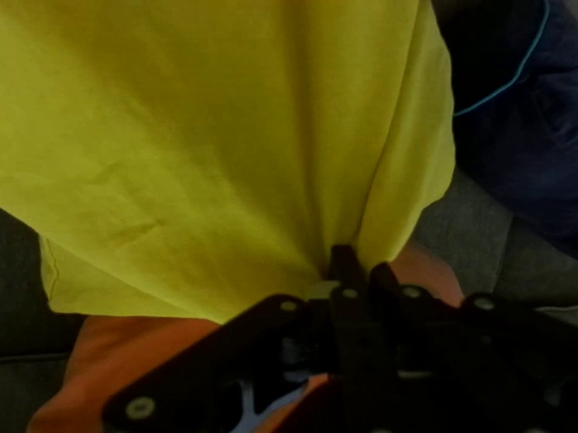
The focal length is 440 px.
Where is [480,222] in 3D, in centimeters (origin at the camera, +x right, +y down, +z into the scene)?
(26.7, 0.8, 62.6)

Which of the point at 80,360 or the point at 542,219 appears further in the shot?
the point at 542,219

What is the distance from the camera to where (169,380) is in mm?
91

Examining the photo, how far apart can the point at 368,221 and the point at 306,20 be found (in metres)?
0.082

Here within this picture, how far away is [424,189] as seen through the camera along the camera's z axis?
0.573 feet

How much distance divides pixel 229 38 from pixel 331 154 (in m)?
0.063

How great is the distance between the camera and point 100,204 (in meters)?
0.180

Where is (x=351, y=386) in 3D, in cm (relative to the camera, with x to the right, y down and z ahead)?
(1.1, 3.1, 8.2)

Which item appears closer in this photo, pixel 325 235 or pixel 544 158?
pixel 325 235

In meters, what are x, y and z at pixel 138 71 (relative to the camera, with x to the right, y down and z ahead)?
(-0.060, -0.058, 0.176)

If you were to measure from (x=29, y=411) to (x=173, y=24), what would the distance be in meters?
0.371

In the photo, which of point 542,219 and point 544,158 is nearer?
point 544,158

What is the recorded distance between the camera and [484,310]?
0.388 ft

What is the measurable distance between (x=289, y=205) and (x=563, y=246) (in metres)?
0.524

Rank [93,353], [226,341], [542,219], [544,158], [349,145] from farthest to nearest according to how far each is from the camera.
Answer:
[542,219] → [544,158] → [93,353] → [349,145] → [226,341]

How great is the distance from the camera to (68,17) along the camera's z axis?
0.173 m

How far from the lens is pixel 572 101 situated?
1.320 ft

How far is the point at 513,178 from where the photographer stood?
469 millimetres

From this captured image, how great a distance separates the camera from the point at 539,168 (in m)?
0.444

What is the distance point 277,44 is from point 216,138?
4.5 cm

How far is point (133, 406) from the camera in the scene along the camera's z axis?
83 mm

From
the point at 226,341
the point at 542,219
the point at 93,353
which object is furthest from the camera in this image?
the point at 542,219

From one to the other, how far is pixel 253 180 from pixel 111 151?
0.059 metres
